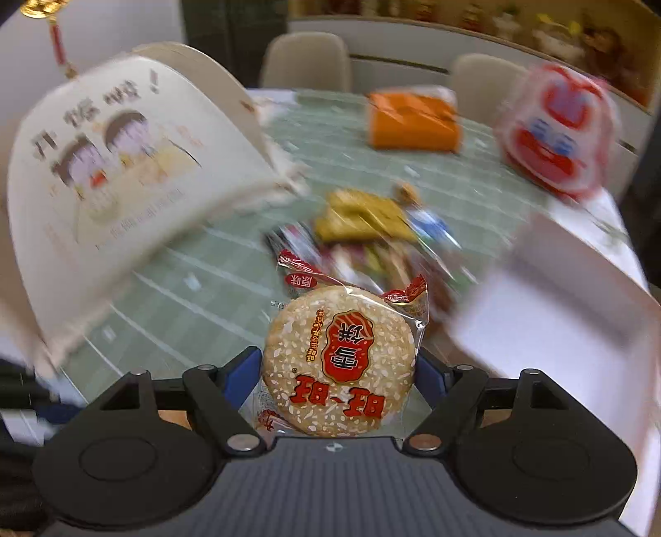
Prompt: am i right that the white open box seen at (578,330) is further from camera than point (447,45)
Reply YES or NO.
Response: NO.

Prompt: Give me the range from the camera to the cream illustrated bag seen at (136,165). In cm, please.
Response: 27.4cm.

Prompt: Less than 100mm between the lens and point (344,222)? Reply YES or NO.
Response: NO.

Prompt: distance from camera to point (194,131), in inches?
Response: 12.1in.

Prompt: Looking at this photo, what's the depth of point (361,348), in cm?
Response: 11.5cm.

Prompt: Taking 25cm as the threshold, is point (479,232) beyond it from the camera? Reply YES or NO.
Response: YES.

